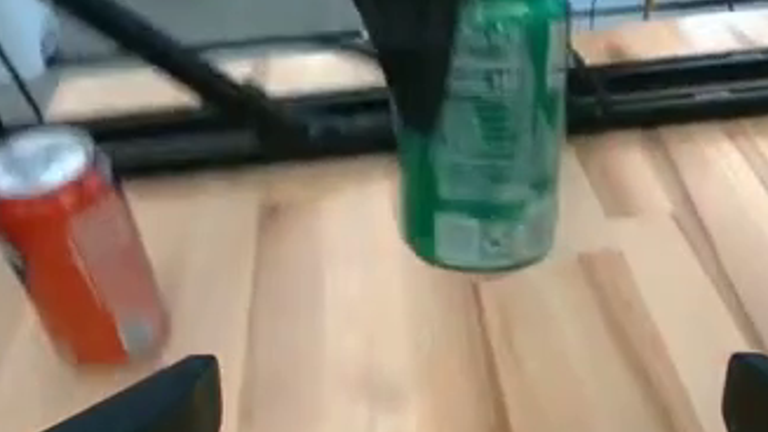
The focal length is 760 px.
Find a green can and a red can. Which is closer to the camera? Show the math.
Green can: pixel (480, 163), depth ≈ 29.0 cm
Red can: pixel (57, 212), depth ≈ 35.9 cm
Compare the depths: 29.0 < 35.9
Answer: green can
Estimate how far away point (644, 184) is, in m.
0.529
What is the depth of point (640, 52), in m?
0.675
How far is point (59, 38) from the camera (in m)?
2.756
